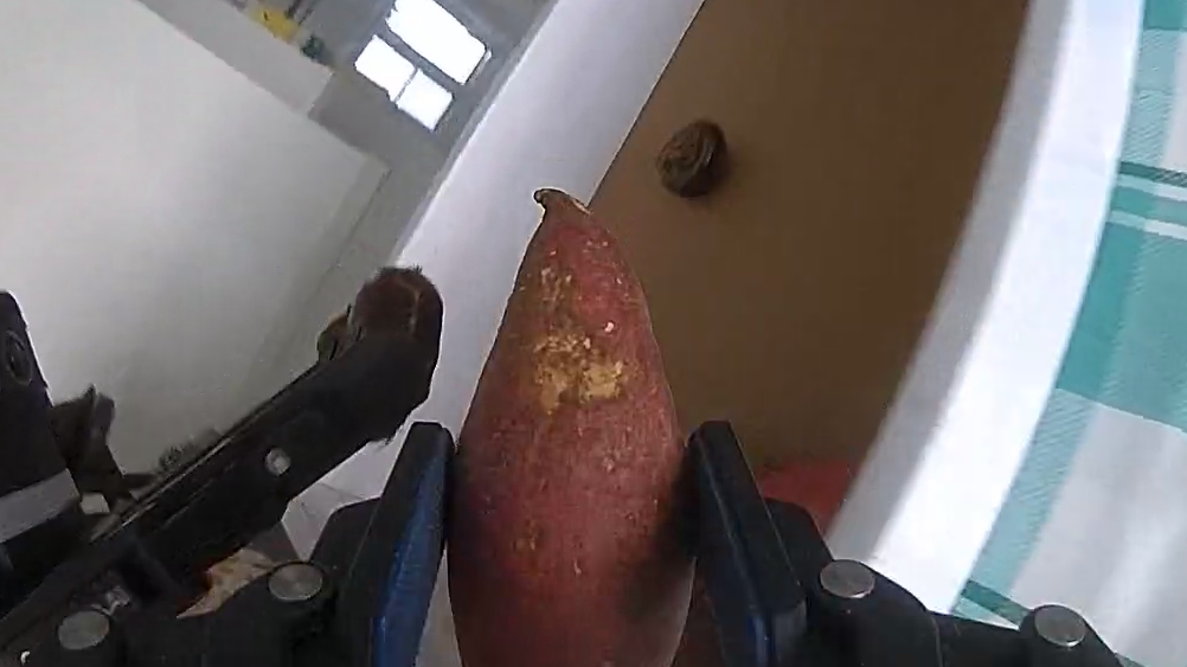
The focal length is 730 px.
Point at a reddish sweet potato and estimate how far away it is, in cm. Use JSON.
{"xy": [571, 566], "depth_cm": 8.7}
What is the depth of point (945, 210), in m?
0.279
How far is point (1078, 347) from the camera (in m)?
0.217
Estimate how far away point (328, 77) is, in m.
3.154
